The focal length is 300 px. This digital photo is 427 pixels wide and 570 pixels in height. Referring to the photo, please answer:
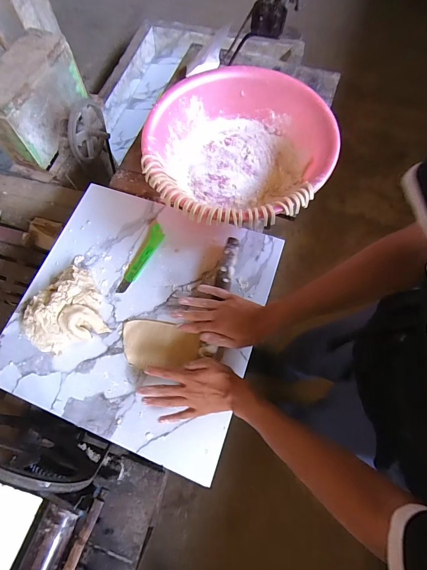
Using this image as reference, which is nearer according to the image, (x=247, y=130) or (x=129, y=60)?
(x=247, y=130)

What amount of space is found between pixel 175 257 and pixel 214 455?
0.39 meters

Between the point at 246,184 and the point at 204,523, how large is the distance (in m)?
1.37

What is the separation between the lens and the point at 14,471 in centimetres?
42.2

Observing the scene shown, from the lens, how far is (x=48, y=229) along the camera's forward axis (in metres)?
1.08

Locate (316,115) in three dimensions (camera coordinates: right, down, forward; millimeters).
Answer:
(235, -393, 692)

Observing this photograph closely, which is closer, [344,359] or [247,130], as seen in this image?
[344,359]

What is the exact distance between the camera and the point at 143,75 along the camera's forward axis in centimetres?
197.0

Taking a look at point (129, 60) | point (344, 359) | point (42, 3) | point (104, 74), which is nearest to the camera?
point (344, 359)

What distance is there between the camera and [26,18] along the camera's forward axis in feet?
4.25

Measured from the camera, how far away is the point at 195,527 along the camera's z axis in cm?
126.6

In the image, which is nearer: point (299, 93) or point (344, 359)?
point (344, 359)

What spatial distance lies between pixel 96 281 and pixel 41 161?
0.57 m

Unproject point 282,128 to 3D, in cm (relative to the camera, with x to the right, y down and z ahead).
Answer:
(17.4, -40.2, 76.1)

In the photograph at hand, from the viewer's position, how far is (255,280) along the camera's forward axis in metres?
0.64

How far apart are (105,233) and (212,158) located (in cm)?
33.4

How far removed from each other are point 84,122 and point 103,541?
1.16m

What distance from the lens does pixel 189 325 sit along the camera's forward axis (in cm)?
56.5

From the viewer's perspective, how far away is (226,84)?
722 mm

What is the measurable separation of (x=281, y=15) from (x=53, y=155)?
770 mm

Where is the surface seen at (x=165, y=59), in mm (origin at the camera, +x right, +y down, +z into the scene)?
(-351, -1642, 2075)

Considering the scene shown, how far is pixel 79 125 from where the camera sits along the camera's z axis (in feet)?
3.08

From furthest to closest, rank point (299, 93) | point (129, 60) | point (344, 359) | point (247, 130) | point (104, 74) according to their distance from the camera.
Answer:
point (104, 74)
point (129, 60)
point (247, 130)
point (299, 93)
point (344, 359)
